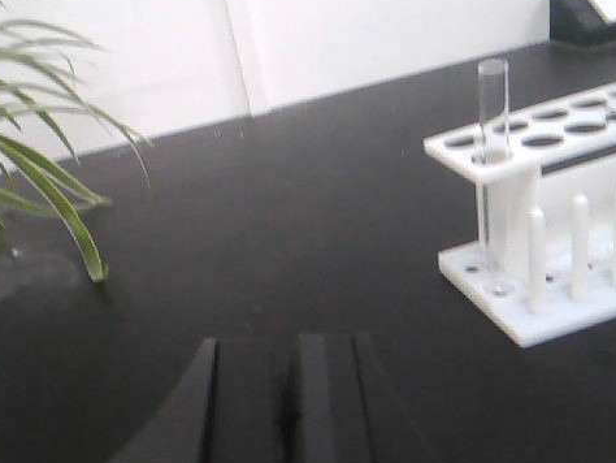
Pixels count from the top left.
How far does the spot at pixel x=499, y=35 sit from the spot at pixel x=173, y=142, in cm? 48.7 cm
whats closer to the camera the spot at pixel x=173, y=142 or the spot at pixel x=402, y=342 The spot at pixel x=402, y=342
Distance of the spot at pixel x=280, y=402 from the lens, in cm? 9.7 cm
What's the distance to the spot at pixel x=487, y=39 from the camera position, in cm? 92.3 cm
